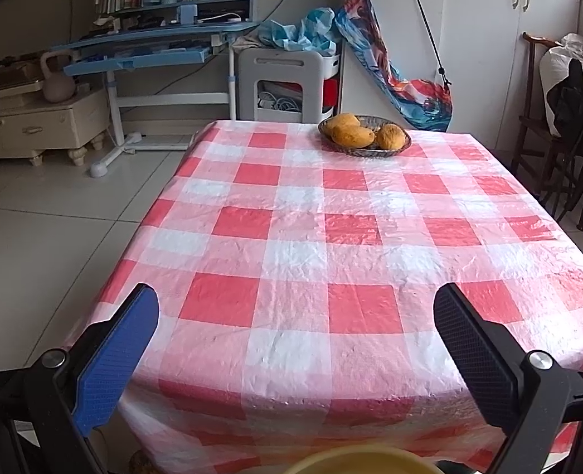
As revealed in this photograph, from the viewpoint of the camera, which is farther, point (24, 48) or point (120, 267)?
point (24, 48)

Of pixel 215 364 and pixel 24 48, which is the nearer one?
pixel 215 364

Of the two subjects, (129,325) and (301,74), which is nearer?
(129,325)

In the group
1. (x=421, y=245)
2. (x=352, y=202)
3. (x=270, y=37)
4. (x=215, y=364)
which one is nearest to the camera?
(x=215, y=364)

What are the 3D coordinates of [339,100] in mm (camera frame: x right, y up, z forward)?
(201, 562, 1333)

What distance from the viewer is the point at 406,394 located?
7.92 inches

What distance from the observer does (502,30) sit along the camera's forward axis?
1.064 meters

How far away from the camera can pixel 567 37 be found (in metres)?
0.949

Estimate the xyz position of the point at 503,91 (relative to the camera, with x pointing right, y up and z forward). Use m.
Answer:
(0.959, 0.620, 1.230)

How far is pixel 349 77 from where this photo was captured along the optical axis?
4.067 feet

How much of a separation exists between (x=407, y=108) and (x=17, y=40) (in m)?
2.164

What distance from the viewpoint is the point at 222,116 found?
5.094 feet

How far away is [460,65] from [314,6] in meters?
0.689

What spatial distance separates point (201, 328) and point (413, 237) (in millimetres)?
223

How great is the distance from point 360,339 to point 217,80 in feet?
4.844

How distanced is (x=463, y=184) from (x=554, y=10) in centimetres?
143.0

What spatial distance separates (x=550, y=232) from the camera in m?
0.331

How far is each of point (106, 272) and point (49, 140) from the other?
2.960 ft

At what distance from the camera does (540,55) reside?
1.069 metres

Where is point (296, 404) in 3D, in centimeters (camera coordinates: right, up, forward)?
(0.3, -10.9, 20.4)

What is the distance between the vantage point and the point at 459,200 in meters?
0.397

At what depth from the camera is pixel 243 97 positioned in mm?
1314

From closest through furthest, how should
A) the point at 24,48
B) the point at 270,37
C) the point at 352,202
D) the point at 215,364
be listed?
the point at 215,364
the point at 352,202
the point at 270,37
the point at 24,48
